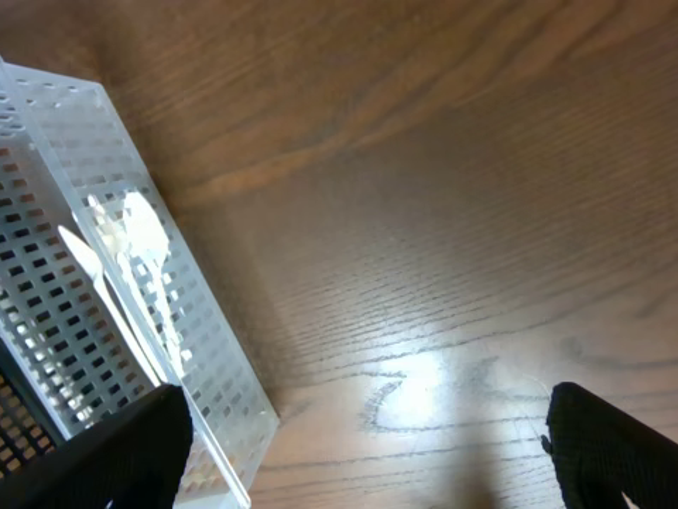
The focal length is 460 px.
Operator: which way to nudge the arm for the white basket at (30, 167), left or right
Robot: left
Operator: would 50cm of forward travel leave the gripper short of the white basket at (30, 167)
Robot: no
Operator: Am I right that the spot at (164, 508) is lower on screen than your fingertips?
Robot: yes
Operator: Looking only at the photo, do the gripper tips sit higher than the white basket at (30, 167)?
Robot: no
